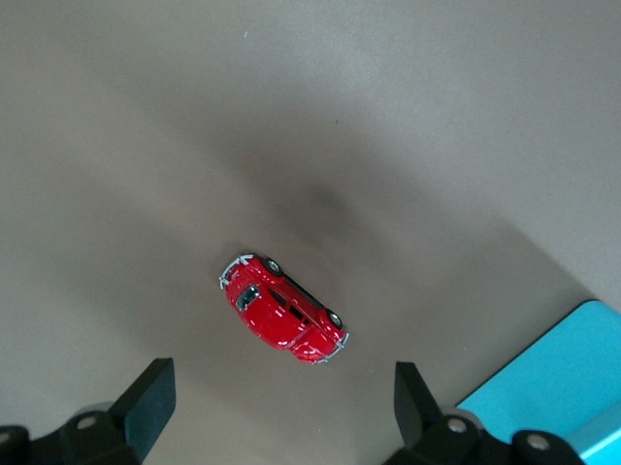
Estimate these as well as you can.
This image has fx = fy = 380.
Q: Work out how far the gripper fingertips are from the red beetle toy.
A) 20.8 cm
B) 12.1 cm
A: B) 12.1 cm
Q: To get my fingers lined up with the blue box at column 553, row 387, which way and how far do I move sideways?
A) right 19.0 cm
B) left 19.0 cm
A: A) right 19.0 cm
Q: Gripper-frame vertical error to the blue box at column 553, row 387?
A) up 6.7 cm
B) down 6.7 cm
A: B) down 6.7 cm
